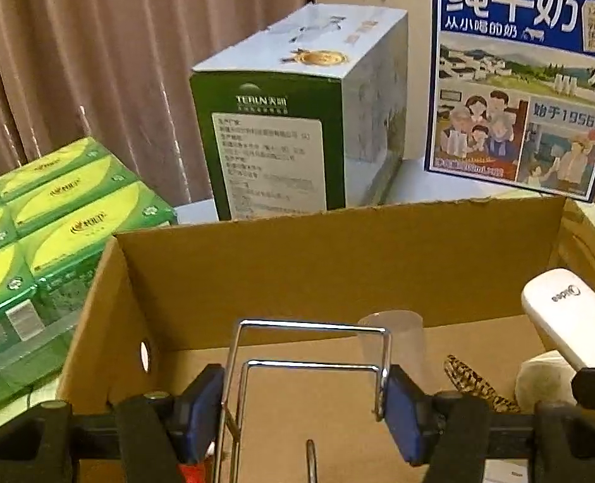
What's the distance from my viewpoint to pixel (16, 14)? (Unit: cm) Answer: 94.4
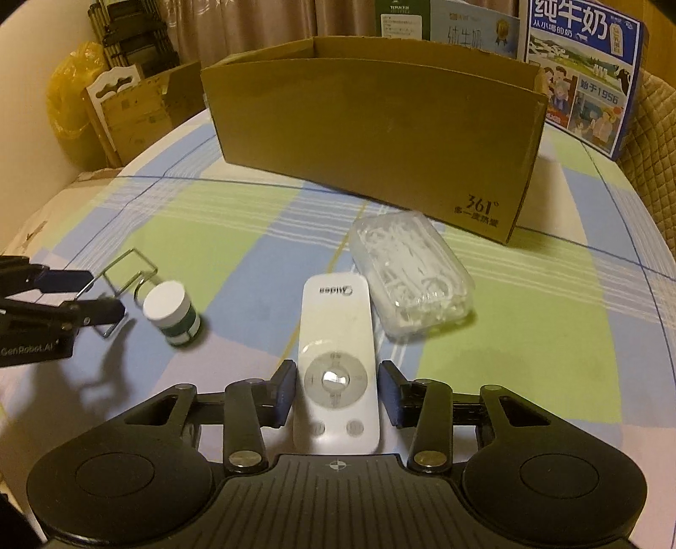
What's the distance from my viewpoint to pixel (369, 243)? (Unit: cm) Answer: 20.4
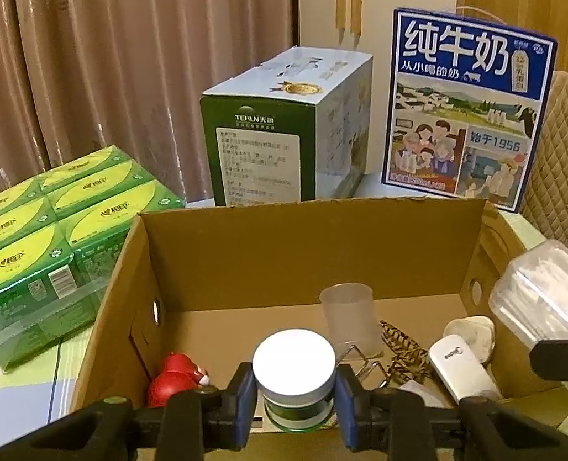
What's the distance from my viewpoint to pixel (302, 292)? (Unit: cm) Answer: 42.3
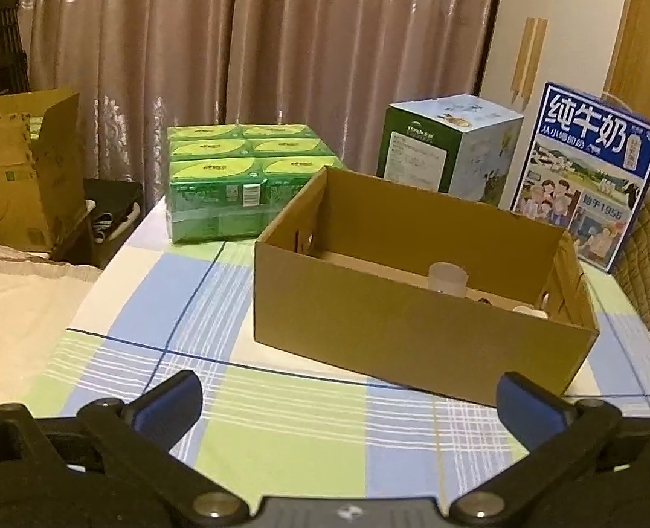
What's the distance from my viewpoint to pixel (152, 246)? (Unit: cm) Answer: 61.1
